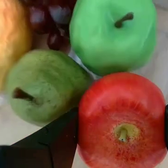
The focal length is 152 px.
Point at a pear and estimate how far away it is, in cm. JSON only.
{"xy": [43, 86], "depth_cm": 10.5}
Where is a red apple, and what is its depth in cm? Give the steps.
Pixel: (121, 121)
Opposite edges: (79, 120), (164, 120)
Apparent size = 164 - 79 = 85 px
True size ~ 5.4 cm
Depth = focal length * true size / apparent size = 152 * 5.4 / 85 = 9.7 cm
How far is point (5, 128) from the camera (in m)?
0.189
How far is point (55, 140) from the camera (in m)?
0.064
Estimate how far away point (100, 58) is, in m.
0.117
